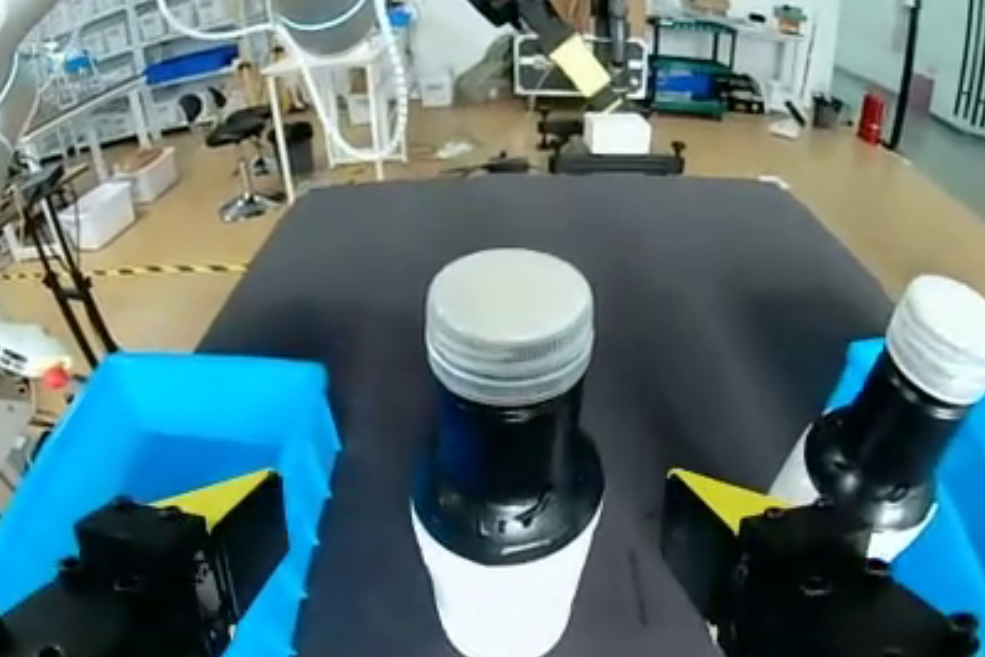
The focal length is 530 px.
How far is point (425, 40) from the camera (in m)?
3.864
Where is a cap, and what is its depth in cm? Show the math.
Pixel: (507, 311)
Edges: (427, 327), (591, 327)
Apparent size = 591 - 427 = 164 px
Real size ~ 3.6 cm
Depth = focal length * real size / apparent size = 530 * 3.6 / 164 = 11.6 cm
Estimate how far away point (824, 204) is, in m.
2.467
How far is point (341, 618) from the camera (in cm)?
22.7
